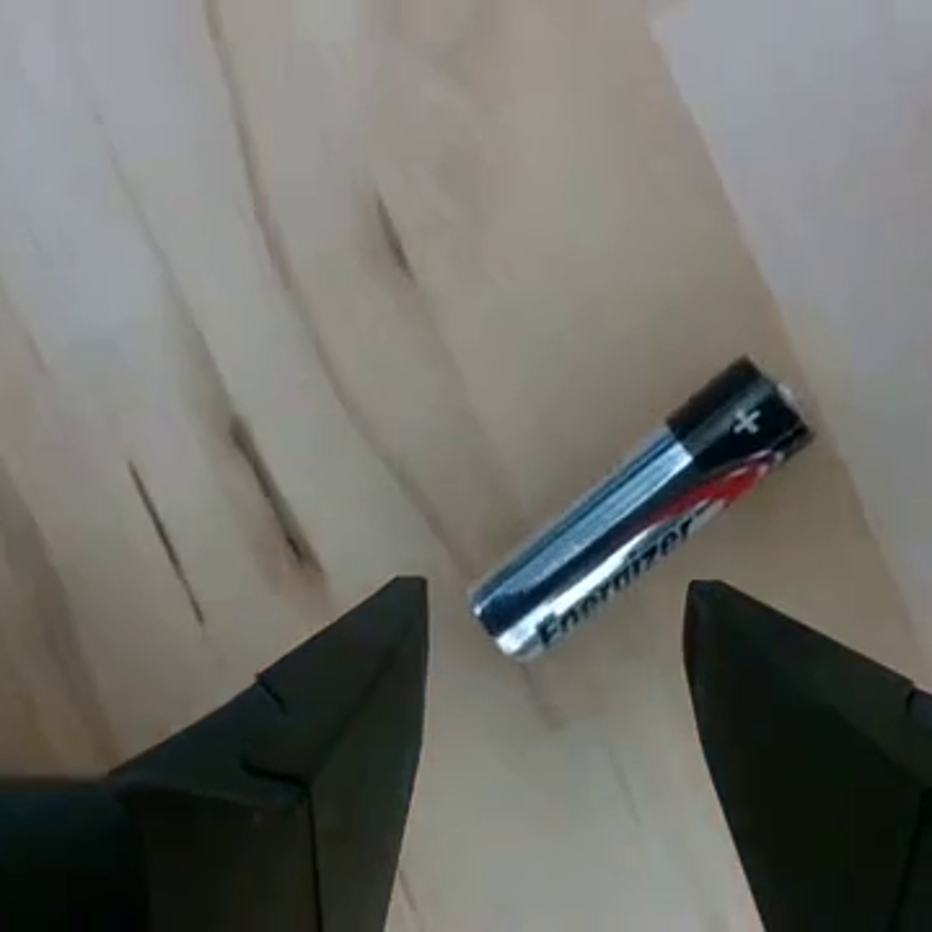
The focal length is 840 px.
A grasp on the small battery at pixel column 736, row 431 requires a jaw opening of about 13 millimeters.
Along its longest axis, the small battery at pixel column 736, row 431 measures 50 millimeters.
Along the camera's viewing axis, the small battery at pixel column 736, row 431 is 106 millimeters out.
